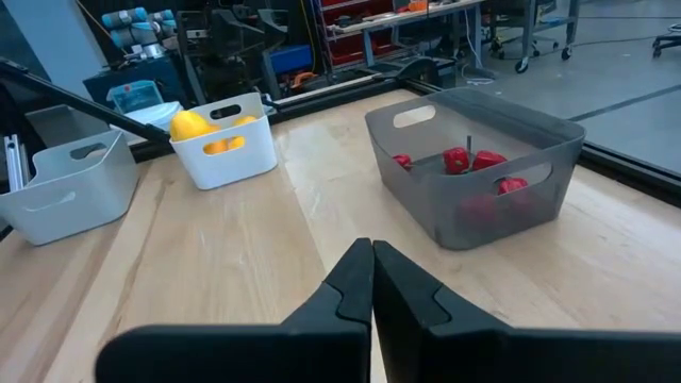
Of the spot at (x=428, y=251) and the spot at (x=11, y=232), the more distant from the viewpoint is the spot at (x=11, y=232).
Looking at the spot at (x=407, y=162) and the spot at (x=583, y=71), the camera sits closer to the spot at (x=407, y=162).
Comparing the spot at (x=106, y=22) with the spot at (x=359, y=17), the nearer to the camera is the spot at (x=106, y=22).
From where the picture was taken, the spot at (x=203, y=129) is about 48.0 cm away.
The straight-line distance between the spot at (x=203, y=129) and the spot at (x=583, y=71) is 372.8 cm.
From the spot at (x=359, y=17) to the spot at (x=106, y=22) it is 224.9 cm.
